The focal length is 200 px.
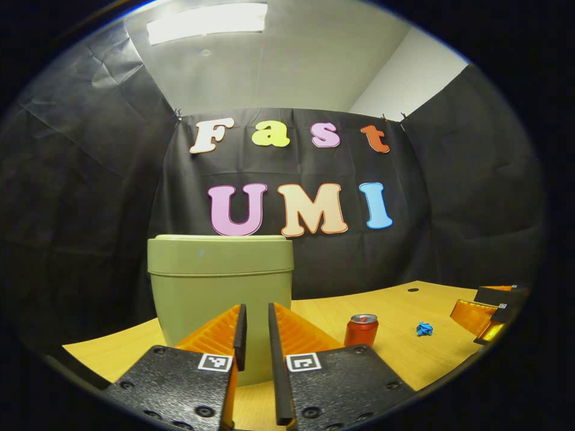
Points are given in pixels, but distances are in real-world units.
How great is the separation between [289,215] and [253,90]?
182.3 cm

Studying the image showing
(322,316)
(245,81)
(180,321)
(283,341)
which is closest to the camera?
(283,341)

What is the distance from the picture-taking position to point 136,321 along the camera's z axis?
531 mm

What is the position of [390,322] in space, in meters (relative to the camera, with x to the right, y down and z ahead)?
(0.320, 0.349, 0.414)

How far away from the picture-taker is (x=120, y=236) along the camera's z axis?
0.536 metres

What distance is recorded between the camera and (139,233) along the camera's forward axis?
68.0cm

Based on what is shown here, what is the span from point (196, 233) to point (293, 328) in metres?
0.869

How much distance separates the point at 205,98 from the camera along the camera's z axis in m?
1.677

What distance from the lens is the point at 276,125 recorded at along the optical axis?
3.345 feet

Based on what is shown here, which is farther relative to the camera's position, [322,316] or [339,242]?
[339,242]

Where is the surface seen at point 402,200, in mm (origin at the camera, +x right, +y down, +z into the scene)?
(666, -100, 945)

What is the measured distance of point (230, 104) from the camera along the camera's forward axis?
1860 millimetres

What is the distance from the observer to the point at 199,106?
1.795 m

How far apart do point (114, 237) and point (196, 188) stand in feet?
1.647

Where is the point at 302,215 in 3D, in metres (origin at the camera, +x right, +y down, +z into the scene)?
(0.074, -0.002, 0.903)

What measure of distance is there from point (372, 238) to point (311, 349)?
92.8 cm

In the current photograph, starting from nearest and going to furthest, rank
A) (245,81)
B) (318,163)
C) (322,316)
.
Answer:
1. (322,316)
2. (318,163)
3. (245,81)

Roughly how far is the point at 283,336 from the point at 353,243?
0.870 m

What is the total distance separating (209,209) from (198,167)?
280 millimetres

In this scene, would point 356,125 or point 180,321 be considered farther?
point 356,125

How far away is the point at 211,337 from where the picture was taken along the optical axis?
7.3 cm

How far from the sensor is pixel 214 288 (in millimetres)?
171
